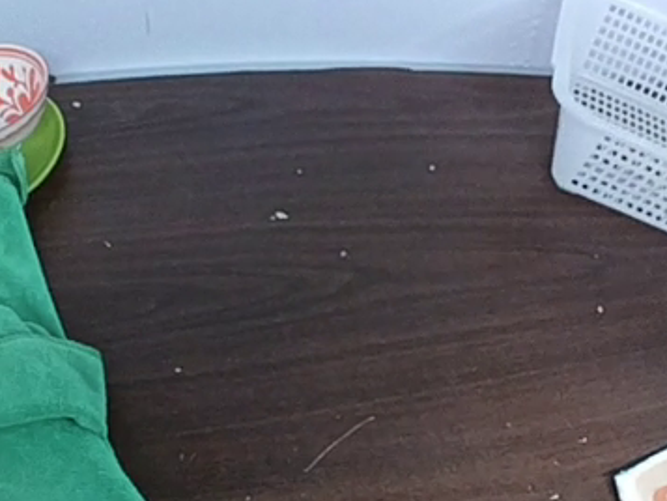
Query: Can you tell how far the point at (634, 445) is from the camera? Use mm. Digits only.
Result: 380
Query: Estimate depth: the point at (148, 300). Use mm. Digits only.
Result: 402
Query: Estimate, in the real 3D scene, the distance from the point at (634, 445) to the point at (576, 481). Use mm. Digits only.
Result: 56
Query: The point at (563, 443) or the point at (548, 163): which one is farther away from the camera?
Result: point at (548, 163)
